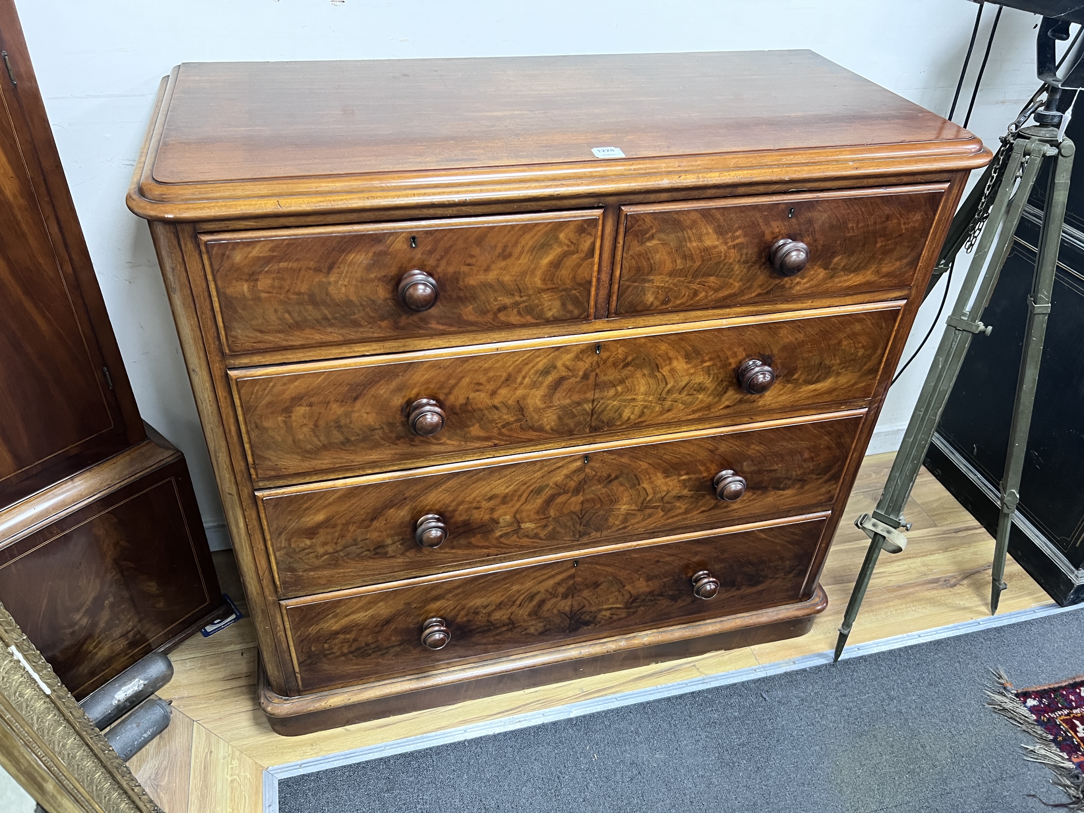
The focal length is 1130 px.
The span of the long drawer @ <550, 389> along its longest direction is 0.97 m.
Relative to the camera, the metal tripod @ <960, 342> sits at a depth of 1.88 m.
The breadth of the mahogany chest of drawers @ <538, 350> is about 1.14 m.
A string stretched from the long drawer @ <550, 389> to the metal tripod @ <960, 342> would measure 0.71 m.
